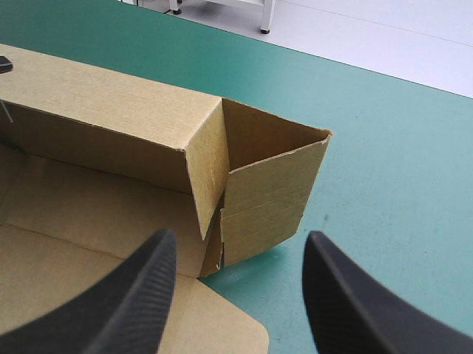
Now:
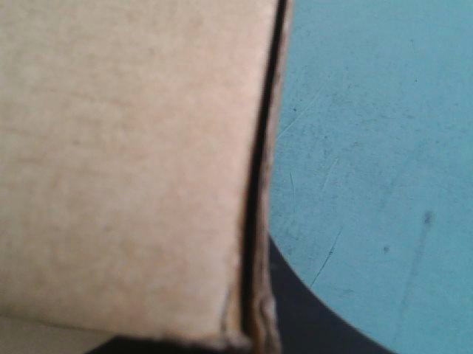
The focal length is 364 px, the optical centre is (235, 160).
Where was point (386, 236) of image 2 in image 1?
[305, 224]
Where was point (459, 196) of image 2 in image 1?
[342, 208]
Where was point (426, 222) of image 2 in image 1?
[325, 219]
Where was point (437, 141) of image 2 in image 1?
[332, 183]
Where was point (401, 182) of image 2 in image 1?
[313, 201]
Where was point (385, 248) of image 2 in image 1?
[304, 230]
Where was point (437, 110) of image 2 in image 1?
[332, 169]
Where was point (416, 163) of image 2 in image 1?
[321, 193]
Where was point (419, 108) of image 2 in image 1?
[323, 168]
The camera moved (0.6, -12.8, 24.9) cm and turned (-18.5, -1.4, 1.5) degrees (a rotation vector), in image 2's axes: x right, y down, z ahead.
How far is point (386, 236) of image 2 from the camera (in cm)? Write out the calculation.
In image 1: (305, 224)
Lens distortion: small
Corrected for the turn = (305, 224) rotated by (18.5, 1.4, -1.5) degrees = (314, 103)
Disparity in y = 103 - 236 = -133 px
Pixels from centre = 103 - 160 = -57 px
Depth = (focal length * move down - pixels from centre * move ahead) / disparity = (364 * (-12.8) - (-57) * 24.9) / (-133) = (-4659.2 - (-1419.3)) / (-133) = -3239.9 / (-133) = 24.4 cm
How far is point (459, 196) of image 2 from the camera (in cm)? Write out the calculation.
In image 1: (342, 208)
Lens distortion: small
Corrected for the turn = (342, 208) rotated by (18.5, 1.4, -1.5) degrees = (353, 86)
Disparity in y = 86 - 196 = -110 px
Pixels from centre = 86 - 160 = -74 px
Depth = (focal length * move down - pixels from centre * move ahead) / disparity = (364 * (-12.8) - (-74) * 24.9) / (-110) = (-4659.2 - (-1842.6)) / (-110) = -2816.6 / (-110) = 25.6 cm
